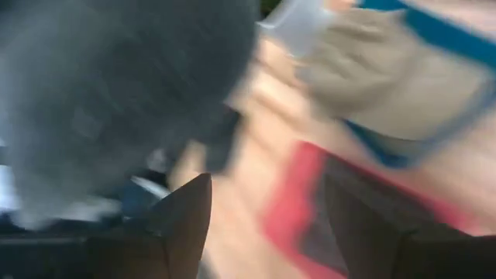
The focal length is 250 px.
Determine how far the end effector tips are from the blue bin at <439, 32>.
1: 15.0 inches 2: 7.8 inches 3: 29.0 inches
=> 1
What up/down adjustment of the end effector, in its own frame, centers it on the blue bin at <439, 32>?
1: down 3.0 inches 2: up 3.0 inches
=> 2
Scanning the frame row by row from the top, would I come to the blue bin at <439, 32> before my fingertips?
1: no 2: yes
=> 2
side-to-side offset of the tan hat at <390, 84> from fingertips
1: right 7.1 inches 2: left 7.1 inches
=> 1
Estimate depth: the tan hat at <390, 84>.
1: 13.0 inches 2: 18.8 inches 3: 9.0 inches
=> 1
